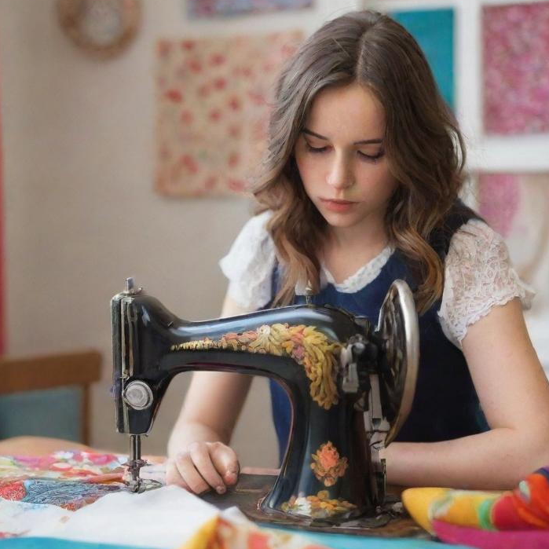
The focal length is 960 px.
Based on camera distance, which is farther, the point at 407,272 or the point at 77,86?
the point at 77,86

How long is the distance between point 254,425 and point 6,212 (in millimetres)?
1167

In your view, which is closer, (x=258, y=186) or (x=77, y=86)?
(x=258, y=186)

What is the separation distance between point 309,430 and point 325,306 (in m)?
0.16

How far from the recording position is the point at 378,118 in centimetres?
148

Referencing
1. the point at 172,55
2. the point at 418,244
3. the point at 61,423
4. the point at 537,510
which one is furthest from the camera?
the point at 172,55

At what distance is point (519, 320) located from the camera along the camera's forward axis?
157cm

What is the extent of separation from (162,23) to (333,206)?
6.95 feet

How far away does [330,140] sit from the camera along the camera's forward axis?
1.48 metres

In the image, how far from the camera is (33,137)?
11.6 ft

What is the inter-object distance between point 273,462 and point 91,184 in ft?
3.95

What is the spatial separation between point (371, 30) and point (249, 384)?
694mm

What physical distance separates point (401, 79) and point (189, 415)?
2.27ft

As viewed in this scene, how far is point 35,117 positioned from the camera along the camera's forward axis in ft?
11.6

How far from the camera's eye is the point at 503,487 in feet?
4.70

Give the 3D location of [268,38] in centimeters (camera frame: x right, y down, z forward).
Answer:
(-2, -81, 330)

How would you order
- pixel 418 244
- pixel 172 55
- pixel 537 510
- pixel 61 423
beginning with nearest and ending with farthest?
1. pixel 537 510
2. pixel 418 244
3. pixel 61 423
4. pixel 172 55

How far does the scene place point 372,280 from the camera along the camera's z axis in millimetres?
1699

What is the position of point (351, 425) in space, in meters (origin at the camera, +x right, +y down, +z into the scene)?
(0.10, 0.19, 1.25)

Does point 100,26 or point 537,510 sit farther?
point 100,26

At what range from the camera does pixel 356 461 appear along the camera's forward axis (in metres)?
1.24

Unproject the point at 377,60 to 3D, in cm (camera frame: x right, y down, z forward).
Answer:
(16, -33, 150)

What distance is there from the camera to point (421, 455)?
142 cm
